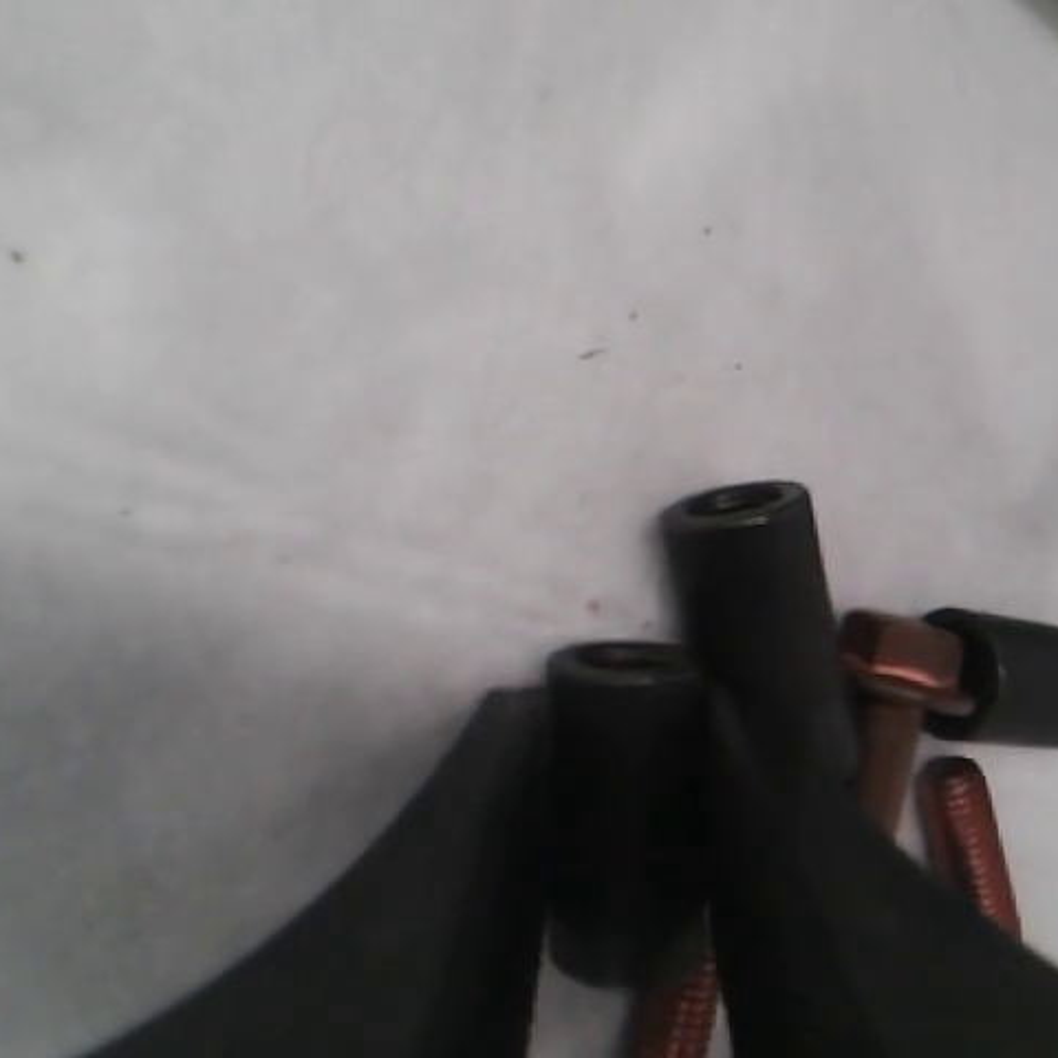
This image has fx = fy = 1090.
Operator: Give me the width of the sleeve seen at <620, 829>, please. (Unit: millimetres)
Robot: 14
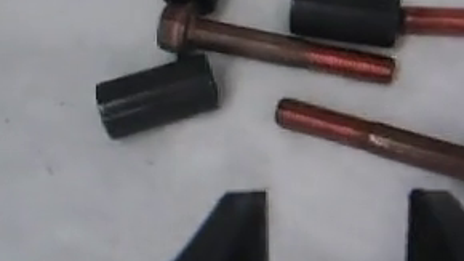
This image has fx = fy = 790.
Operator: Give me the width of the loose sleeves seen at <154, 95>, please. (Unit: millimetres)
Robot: 17
